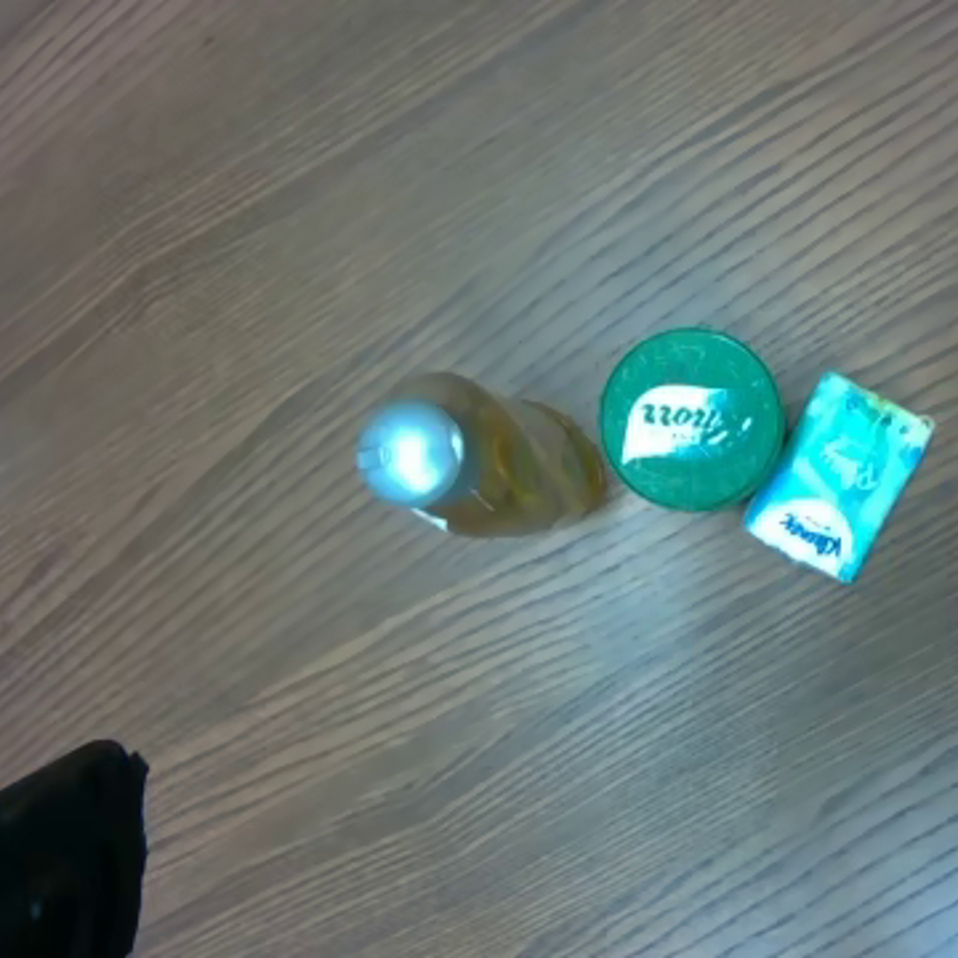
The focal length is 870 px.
fingertip-to-green-lidded jar distance - 212 millimetres
sideways alignment to the bottle seen at (475,456) - Left 35 millimetres
the small teal pack distance from fingertips - 269 millimetres
camera-to-bottle seen at (475,456) distance - 240 millimetres
